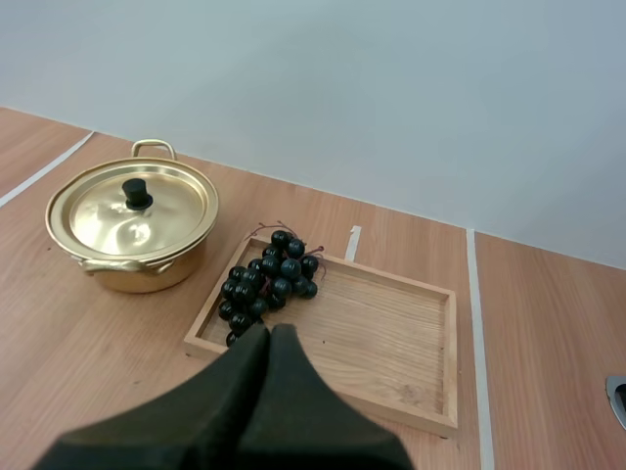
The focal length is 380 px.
Seen from the camera, pixel (42, 336) lies at a depth of 36.6 cm.
The photo places pixel (503, 199) at a depth of 51.9 cm.
The depth of the tray at pixel (382, 333) is 40.9 cm.
Given pixel (511, 323) and pixel (555, 46), the farther one from the lens is pixel (511, 323).
Seen from the camera, pixel (469, 358) lies at a depth of 40.9 cm.
In camera coordinates, pixel (197, 351) has a depth of 36.2 cm.
The estimated depth of pixel (80, 344) from the camera is 36.5 cm.
